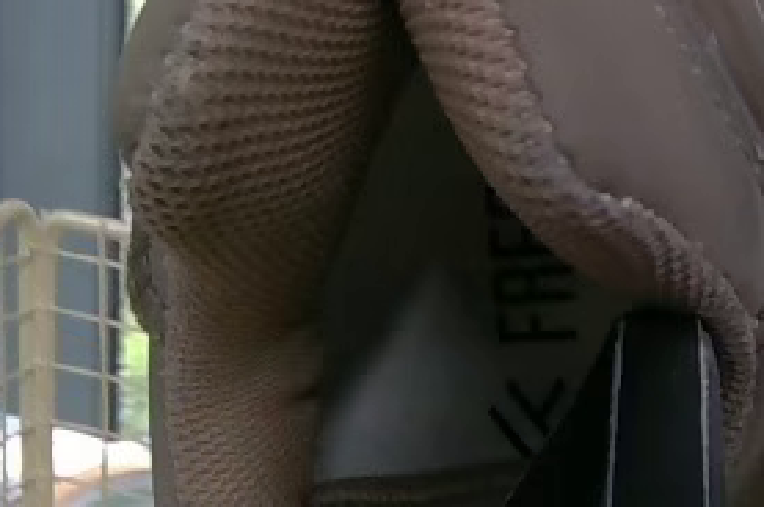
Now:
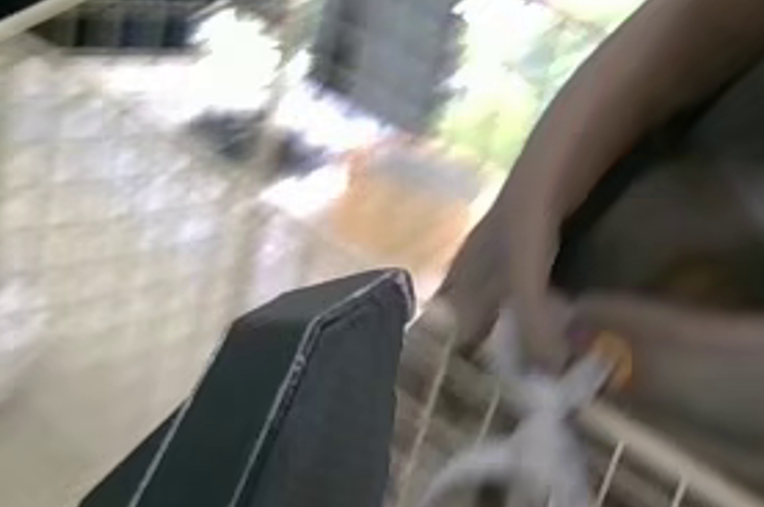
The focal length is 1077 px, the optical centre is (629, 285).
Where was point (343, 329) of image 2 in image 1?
on the gripper
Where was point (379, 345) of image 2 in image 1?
on the gripper
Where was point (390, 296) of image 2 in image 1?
on the gripper
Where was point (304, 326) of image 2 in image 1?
on the gripper
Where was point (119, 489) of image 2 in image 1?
on the gripper
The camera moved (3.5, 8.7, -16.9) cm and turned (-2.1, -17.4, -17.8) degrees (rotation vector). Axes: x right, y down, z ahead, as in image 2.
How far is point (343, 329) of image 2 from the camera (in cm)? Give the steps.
Match in image 1: it moves with the camera, so can't triangulate
Estimated depth: about 8.3 cm
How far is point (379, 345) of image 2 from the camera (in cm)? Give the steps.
Match in image 1: it moves with the camera, so can't triangulate
Estimated depth: about 9.2 cm
